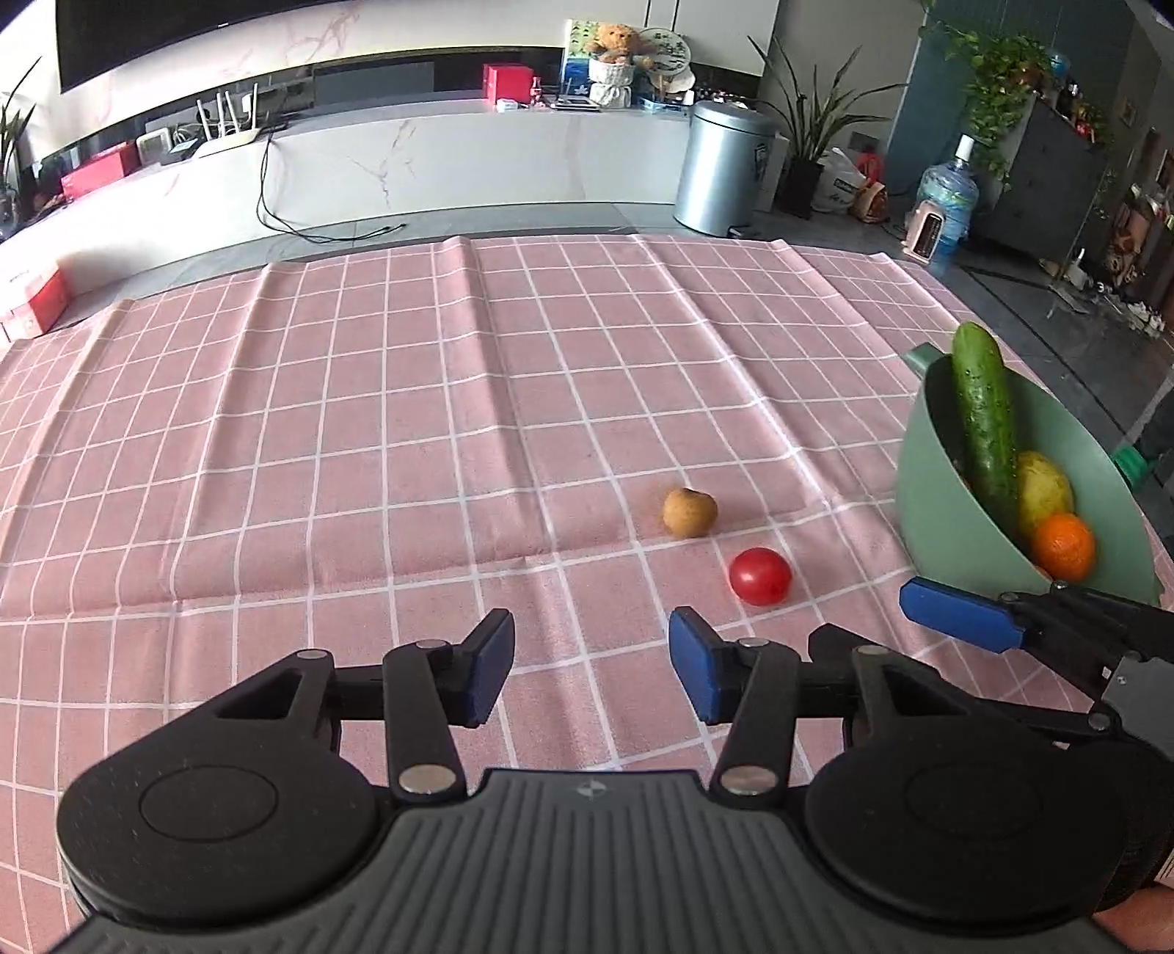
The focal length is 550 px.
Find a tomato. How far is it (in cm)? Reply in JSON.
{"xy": [760, 574], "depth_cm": 23.7}
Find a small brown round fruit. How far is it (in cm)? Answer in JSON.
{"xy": [690, 511], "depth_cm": 25.6}
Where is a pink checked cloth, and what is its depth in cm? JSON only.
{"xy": [352, 455], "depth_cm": 28.1}
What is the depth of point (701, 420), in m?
0.330
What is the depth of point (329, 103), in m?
1.271
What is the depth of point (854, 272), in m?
0.527
